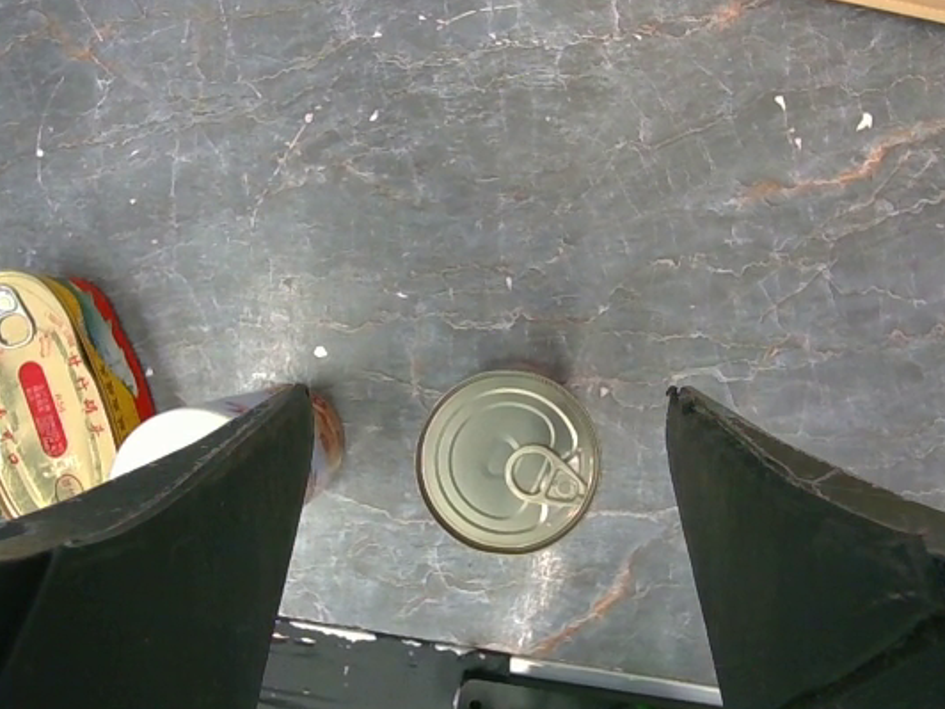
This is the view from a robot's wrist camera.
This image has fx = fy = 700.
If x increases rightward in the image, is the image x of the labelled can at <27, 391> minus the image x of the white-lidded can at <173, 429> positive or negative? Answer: Negative
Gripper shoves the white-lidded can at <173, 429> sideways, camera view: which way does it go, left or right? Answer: Left
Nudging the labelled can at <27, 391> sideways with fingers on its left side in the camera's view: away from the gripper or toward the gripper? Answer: Toward the gripper
